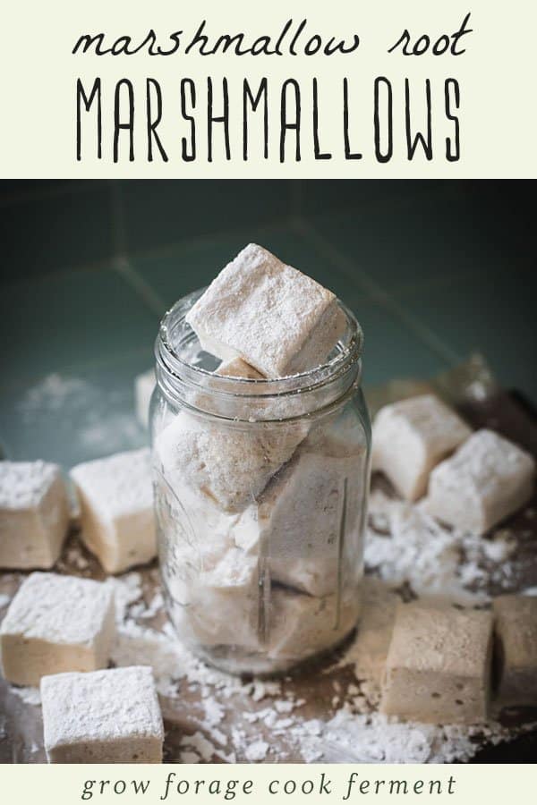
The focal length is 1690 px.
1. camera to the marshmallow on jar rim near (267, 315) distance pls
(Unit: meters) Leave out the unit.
0.584
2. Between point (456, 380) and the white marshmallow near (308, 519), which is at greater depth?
point (456, 380)
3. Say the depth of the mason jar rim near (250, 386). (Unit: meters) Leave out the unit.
0.584
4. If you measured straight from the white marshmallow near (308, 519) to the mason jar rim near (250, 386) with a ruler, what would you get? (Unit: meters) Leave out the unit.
0.059
